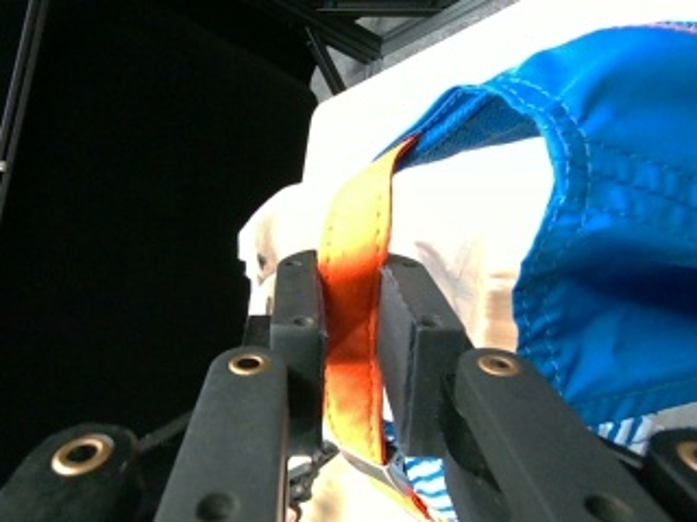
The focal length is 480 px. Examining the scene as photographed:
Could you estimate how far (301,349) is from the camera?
0.080 meters

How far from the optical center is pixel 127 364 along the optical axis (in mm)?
1235

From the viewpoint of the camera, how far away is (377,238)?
112 mm

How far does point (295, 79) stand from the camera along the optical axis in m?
1.607

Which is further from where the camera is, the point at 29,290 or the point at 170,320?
the point at 170,320

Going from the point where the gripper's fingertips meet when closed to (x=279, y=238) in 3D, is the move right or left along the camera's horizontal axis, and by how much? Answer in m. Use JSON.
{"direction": "left", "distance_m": 0.037}

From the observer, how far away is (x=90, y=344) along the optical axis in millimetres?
1171

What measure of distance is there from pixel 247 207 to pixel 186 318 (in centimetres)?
39.4

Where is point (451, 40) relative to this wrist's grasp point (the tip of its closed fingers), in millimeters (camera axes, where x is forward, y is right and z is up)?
(423, 115, 252)

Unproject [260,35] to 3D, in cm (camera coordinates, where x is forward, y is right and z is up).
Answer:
(151.6, -28.9, 73.4)

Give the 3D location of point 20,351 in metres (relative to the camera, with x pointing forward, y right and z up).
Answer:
(1.064, -0.786, -0.217)

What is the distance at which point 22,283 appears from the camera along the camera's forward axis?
106.6 cm

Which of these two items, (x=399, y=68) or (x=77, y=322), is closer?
(x=399, y=68)

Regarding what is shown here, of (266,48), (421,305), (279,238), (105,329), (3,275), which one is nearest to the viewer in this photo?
(421,305)

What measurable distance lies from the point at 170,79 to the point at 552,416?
1.459 meters

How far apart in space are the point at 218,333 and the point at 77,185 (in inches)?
22.72

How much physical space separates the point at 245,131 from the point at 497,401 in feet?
4.974

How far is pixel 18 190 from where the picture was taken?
105.5cm

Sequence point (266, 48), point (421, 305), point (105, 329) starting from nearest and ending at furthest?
point (421, 305) → point (105, 329) → point (266, 48)

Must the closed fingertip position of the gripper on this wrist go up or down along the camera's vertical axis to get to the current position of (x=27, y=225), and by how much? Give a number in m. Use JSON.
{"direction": "up", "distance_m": 0.093}

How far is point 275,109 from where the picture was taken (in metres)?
1.556

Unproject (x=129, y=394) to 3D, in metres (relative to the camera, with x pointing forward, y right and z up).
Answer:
(1.243, -0.598, -0.367)

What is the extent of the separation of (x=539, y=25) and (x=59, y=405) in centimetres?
126.6

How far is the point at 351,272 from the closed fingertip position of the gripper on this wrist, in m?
0.004

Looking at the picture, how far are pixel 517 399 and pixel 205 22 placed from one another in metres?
1.574

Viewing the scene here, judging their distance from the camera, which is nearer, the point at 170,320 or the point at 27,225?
the point at 27,225

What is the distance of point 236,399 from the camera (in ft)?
0.212
